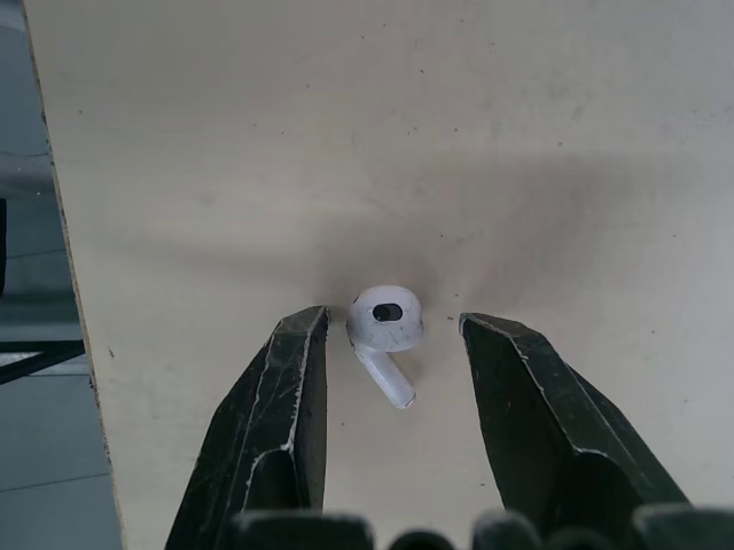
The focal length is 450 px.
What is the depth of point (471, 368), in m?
0.096
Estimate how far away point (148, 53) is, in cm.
8.4
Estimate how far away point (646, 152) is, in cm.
10.0
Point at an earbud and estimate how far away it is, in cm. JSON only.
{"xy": [383, 324], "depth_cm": 10.5}
